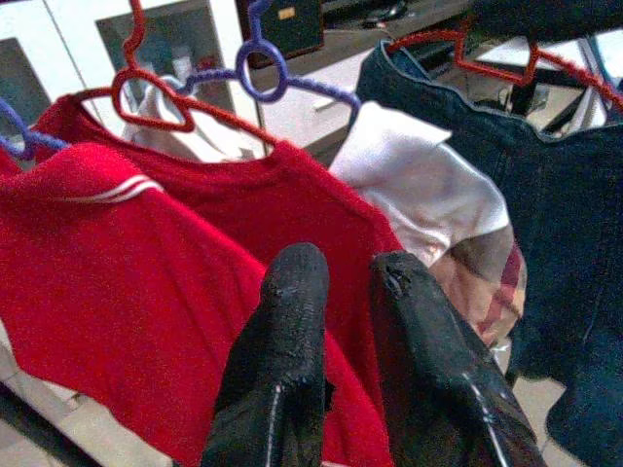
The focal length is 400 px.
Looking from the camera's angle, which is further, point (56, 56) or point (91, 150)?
point (56, 56)

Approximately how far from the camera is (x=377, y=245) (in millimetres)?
217

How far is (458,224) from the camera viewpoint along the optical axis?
0.850 ft

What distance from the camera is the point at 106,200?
223 millimetres

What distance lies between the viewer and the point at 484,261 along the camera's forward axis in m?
0.263

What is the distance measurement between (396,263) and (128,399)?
1.178ft

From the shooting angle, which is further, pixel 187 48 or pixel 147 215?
pixel 187 48

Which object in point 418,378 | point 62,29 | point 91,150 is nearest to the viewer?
point 418,378

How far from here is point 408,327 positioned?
68 millimetres

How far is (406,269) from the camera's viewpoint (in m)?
0.080

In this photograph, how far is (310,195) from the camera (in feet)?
0.739

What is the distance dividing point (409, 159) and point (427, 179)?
1.9cm

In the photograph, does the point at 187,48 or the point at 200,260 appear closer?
the point at 200,260

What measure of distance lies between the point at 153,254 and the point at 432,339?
0.686 feet

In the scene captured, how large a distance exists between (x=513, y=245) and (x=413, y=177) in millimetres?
81

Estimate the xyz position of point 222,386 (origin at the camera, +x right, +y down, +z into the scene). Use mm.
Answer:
(-15, 25, 63)

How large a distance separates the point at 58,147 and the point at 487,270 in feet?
0.913

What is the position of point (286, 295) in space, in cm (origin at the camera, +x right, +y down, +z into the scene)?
(-0.5, 1.1, 7.3)

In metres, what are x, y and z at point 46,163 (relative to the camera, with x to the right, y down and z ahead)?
(-0.149, -0.038, 0.216)

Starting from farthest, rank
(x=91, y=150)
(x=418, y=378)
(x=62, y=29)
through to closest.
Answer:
(x=62, y=29)
(x=91, y=150)
(x=418, y=378)

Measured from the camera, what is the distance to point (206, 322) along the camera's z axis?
24.9 cm

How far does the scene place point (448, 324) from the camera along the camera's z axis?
0.067 meters
